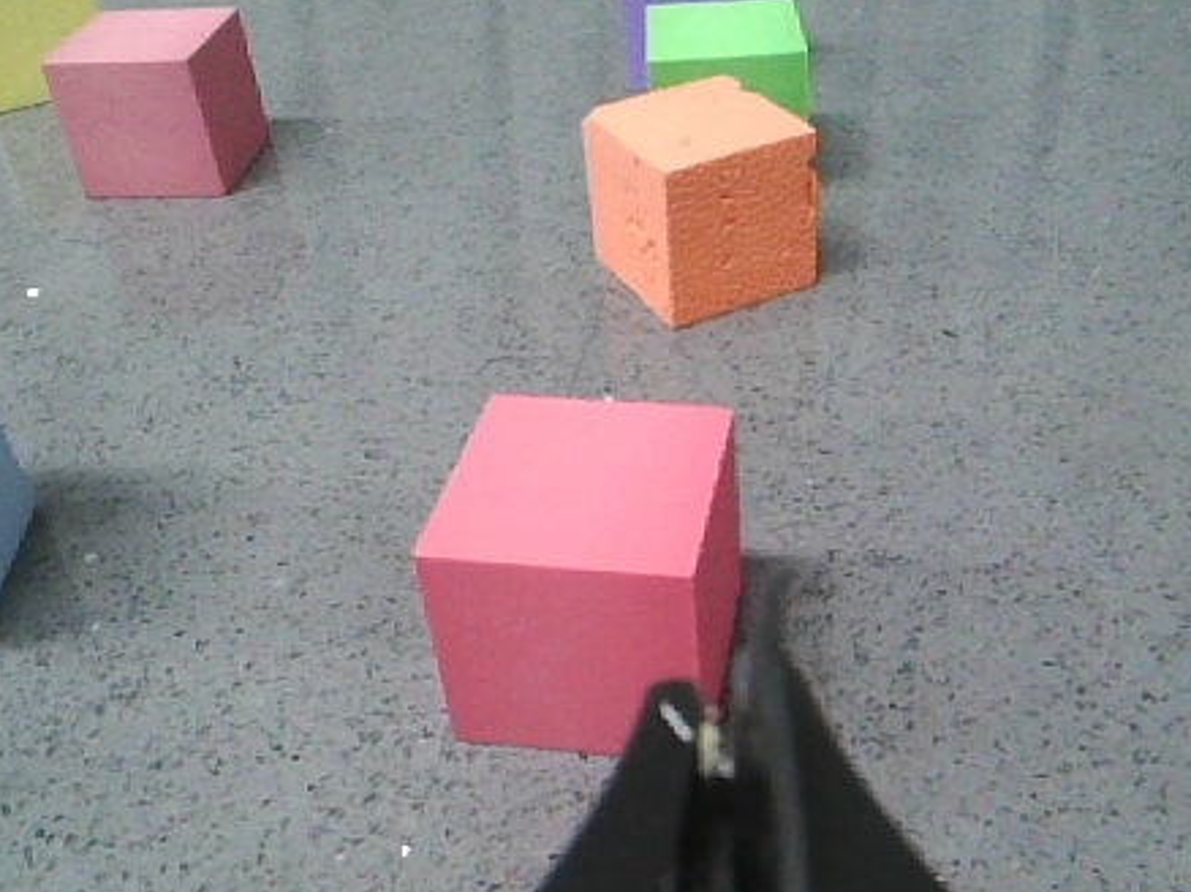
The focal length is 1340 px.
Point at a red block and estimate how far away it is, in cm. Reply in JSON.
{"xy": [583, 537], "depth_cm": 28.8}
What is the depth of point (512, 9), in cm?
73.5
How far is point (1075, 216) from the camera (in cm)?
51.6
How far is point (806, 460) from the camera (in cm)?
40.2
